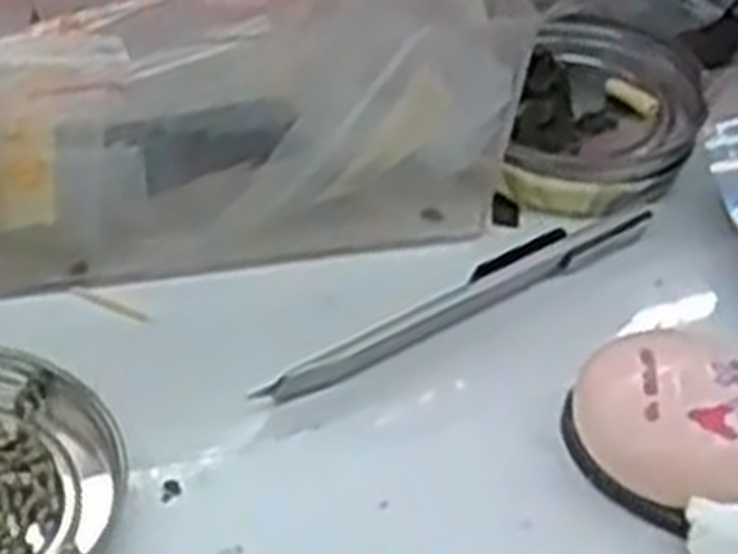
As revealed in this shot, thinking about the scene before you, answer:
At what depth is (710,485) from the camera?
339 mm

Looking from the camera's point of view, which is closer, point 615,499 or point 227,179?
point 615,499

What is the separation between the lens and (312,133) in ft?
1.263

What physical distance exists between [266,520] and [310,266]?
8.4cm

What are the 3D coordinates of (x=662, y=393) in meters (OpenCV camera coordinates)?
(0.067, 0.027, 0.349)

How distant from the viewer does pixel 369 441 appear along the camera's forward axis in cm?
35.9

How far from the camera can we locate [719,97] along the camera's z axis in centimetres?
49.9

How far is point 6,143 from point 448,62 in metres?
0.111

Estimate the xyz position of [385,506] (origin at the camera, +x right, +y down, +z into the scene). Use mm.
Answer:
(4, 52, 345)

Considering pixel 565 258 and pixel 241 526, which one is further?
pixel 565 258

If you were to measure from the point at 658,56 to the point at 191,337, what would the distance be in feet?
0.589

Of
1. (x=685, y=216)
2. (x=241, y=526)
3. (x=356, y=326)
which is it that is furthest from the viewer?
(x=685, y=216)

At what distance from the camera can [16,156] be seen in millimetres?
351

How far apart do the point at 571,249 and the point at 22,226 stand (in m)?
0.148

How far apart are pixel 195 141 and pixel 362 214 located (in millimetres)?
62

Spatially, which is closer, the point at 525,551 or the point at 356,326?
the point at 525,551

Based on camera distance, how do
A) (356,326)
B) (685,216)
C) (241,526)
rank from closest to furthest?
(241,526) < (356,326) < (685,216)

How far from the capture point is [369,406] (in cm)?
36.6

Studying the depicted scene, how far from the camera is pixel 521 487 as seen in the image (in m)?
0.354

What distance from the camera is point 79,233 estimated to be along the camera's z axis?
37.6cm

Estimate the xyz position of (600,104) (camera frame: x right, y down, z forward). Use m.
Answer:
(0.070, -0.052, 0.459)

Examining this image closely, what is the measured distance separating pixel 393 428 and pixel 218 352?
0.159ft

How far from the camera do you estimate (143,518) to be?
0.333m
